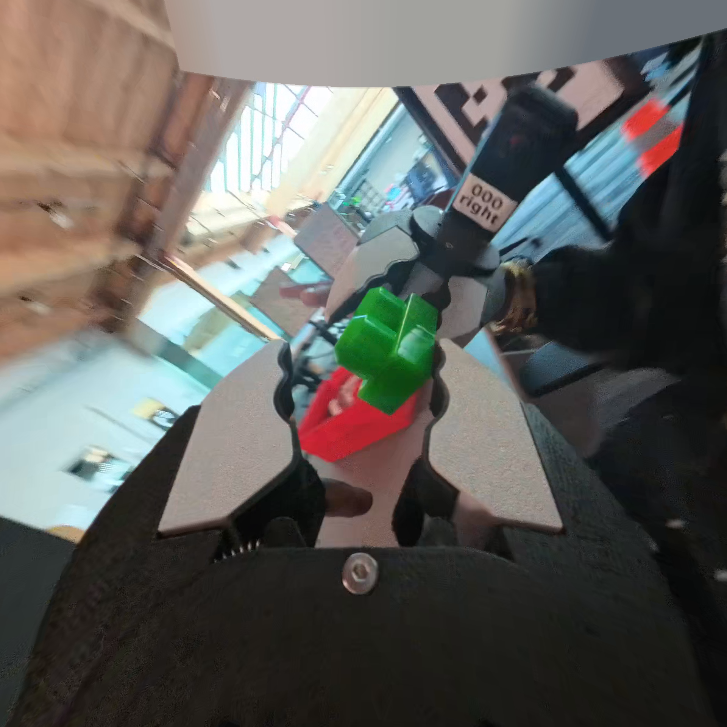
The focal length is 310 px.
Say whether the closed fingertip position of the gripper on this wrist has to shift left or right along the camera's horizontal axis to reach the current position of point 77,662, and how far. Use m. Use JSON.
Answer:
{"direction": "left", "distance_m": 0.040}

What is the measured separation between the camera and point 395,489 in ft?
1.466

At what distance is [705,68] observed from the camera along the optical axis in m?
0.188

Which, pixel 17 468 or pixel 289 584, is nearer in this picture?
pixel 289 584

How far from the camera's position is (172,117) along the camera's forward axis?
11.487 ft

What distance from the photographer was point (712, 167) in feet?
0.649

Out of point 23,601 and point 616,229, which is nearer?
point 616,229

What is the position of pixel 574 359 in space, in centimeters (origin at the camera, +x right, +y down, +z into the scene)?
(27.8, -0.5, 40.3)

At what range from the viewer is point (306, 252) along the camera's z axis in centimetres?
149.9

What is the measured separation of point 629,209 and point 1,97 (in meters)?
3.805

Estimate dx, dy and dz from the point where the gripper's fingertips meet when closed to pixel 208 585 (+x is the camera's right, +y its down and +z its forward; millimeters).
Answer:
(-24, 45, -96)

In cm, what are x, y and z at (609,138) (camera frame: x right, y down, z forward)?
(183.0, -167.5, 227.3)

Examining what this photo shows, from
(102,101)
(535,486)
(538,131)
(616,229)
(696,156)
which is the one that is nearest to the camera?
(535,486)

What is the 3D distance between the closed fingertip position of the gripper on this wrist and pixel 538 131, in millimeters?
154

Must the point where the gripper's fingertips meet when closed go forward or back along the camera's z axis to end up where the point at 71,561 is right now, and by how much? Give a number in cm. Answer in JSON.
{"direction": "back", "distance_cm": 8.9}

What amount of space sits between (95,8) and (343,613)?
3.984 m

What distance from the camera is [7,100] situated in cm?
220.1

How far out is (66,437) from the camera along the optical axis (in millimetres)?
3997

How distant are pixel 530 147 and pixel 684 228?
0.504 feet

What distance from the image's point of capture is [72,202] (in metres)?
3.237

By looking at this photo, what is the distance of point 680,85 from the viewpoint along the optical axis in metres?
1.490

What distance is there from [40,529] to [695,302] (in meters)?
0.892

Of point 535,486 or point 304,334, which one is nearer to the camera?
point 535,486

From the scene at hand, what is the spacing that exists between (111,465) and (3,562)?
481.4 centimetres

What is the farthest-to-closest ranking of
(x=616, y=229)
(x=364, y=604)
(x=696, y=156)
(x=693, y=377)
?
(x=616, y=229) → (x=693, y=377) → (x=696, y=156) → (x=364, y=604)

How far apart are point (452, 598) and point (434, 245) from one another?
20.1cm

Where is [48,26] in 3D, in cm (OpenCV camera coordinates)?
(-217.6, -233.0, 210.8)
